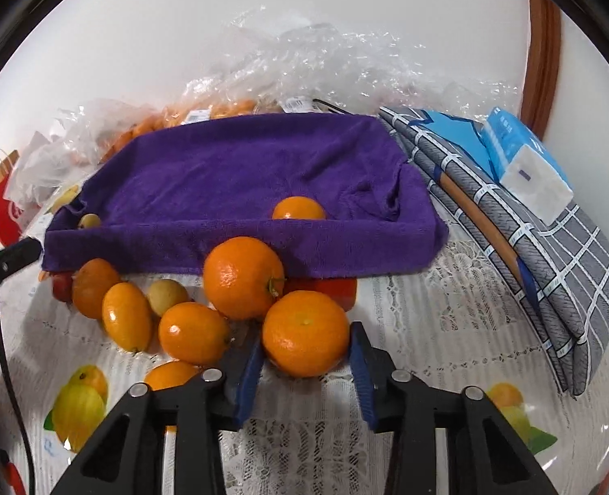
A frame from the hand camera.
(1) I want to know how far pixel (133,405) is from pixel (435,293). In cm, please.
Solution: ~16.3 centimeters
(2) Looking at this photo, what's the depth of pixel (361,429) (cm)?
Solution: It's about 9.0 centimeters away.
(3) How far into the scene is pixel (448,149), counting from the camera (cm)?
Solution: Pixel (448,149) sits about 18.2 centimeters away.
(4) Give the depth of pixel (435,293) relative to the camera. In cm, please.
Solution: I'd say 14.0 centimeters.
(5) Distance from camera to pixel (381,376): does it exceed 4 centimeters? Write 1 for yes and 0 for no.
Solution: 1
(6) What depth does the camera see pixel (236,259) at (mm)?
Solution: The depth is 114 millimeters.
